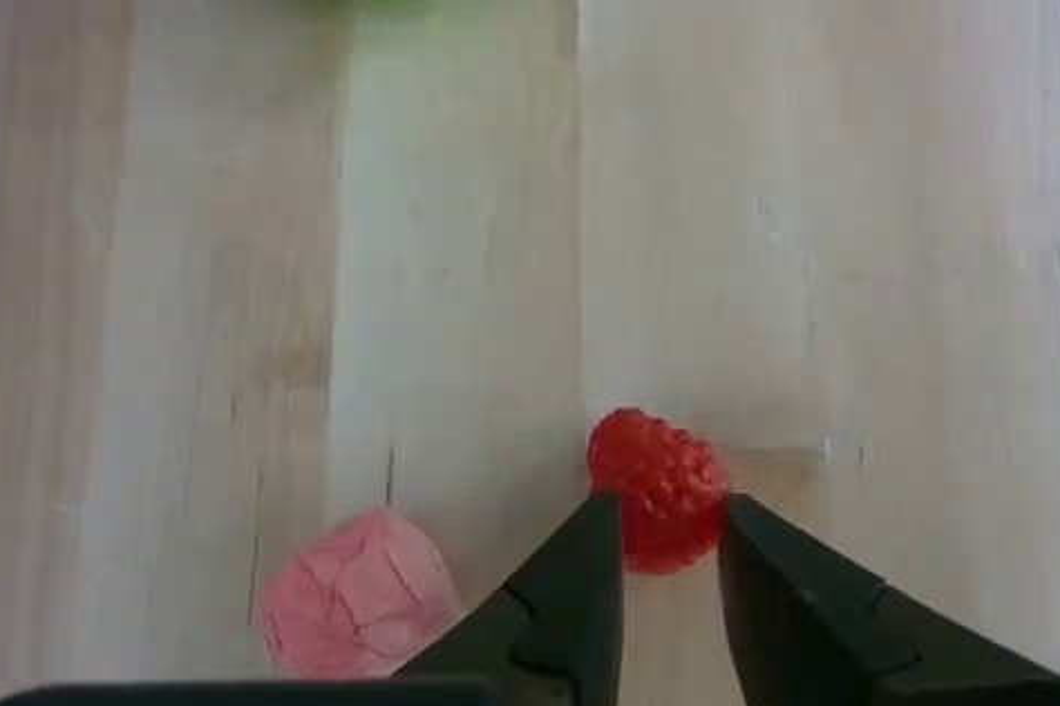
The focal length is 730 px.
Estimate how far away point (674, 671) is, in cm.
12.4
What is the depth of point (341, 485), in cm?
13.0
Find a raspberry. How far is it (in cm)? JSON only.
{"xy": [654, 465], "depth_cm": 10.9}
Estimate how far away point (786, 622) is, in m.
0.081
